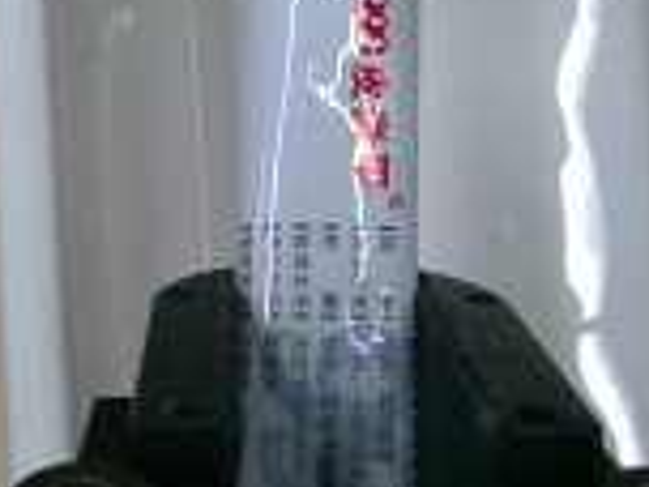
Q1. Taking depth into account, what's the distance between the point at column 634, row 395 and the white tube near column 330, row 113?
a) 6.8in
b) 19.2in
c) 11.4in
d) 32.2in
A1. a

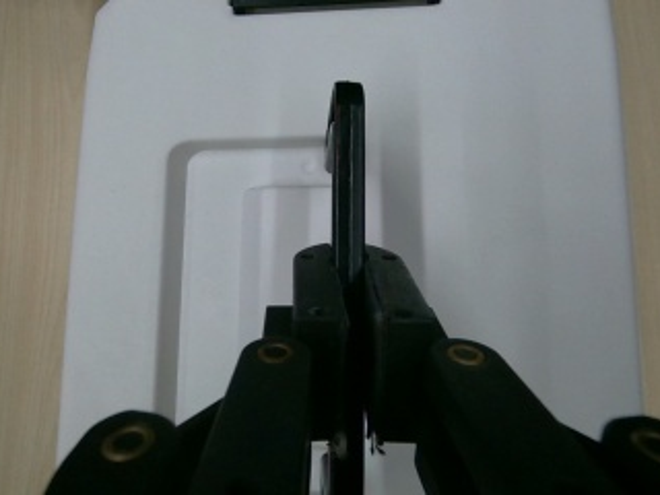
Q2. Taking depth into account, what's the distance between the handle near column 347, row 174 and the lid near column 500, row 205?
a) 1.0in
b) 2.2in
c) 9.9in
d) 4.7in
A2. b

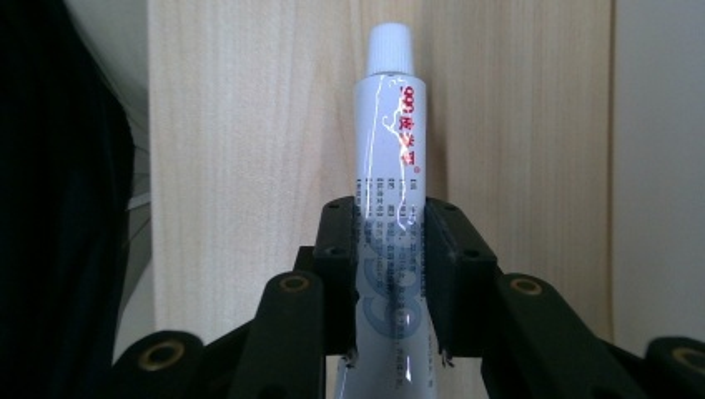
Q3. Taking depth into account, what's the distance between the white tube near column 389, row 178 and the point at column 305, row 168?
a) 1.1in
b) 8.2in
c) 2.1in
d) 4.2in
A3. c

